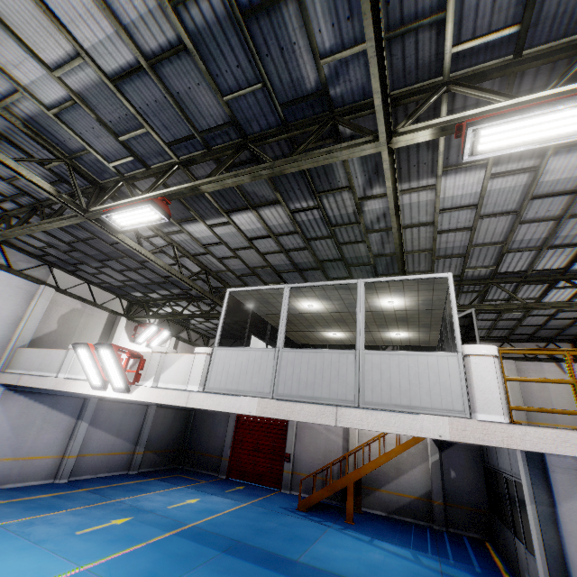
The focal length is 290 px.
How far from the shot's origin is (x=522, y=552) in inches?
352

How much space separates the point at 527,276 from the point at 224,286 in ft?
38.0

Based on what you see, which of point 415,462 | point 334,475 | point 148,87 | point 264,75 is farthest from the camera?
point 334,475

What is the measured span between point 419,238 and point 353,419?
564cm

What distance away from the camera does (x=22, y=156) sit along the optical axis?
7504mm

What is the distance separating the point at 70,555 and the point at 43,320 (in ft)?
31.4

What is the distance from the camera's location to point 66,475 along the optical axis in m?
13.3

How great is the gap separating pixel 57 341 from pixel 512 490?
72.7 ft

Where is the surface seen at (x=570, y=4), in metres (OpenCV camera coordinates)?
(3.72, -3.75, 3.81)

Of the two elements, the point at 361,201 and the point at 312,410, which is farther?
the point at 361,201

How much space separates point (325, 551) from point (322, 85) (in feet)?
43.0

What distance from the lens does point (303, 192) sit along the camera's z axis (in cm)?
749

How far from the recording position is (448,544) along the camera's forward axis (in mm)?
11641

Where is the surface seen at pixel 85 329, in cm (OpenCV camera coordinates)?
(-1036, 209, 1470)

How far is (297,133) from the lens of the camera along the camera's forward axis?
5793 mm

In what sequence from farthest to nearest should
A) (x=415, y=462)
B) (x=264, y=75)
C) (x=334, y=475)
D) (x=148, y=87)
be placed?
(x=334, y=475)
(x=415, y=462)
(x=148, y=87)
(x=264, y=75)

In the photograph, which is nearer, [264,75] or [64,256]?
[264,75]

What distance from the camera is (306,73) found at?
4.93 metres

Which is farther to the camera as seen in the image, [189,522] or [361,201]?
[189,522]

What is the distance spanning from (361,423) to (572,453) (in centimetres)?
326

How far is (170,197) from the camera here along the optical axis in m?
6.50

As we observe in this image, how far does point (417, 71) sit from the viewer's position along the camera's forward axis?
471 centimetres

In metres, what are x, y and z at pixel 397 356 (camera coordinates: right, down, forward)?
(2.31, 1.45, 6.13)
